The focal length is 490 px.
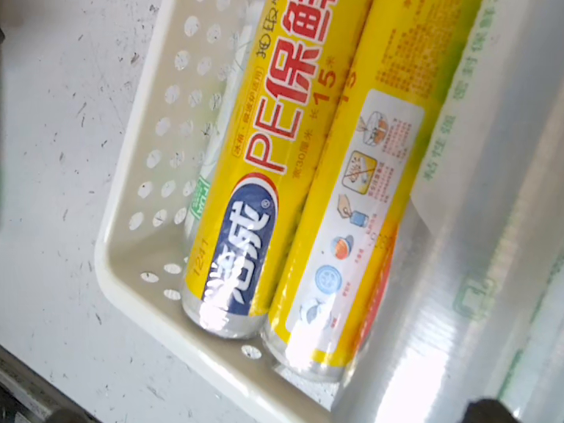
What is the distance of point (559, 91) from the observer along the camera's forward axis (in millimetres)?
143

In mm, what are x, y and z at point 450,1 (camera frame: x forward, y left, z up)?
(163, -56, 66)

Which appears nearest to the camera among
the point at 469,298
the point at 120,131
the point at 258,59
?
the point at 469,298

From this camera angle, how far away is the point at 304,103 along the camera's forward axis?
7.32 inches

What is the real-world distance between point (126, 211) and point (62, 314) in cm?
16.3

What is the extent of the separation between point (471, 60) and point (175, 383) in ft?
0.81

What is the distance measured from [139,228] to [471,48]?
162 millimetres

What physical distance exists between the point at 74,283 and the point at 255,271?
0.20 meters

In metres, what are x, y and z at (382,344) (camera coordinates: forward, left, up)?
(0.170, -0.033, -0.040)

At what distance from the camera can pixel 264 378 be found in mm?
200

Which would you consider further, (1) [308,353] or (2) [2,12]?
(2) [2,12]

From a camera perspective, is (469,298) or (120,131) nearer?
(469,298)

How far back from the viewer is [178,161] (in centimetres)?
23.8

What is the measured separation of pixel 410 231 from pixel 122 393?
245 mm

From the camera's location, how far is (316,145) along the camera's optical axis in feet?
0.63

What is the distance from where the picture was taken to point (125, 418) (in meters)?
0.33

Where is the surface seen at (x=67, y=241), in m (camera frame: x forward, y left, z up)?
(0.344, 0.151, -0.019)

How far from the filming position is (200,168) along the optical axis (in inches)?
9.72

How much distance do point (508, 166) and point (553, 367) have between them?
7.6 centimetres

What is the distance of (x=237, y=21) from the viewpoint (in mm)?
228

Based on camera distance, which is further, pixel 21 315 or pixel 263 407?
pixel 21 315

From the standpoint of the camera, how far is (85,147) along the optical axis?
13.00 inches

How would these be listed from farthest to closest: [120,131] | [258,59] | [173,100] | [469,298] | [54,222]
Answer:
[54,222] > [120,131] > [173,100] > [258,59] > [469,298]
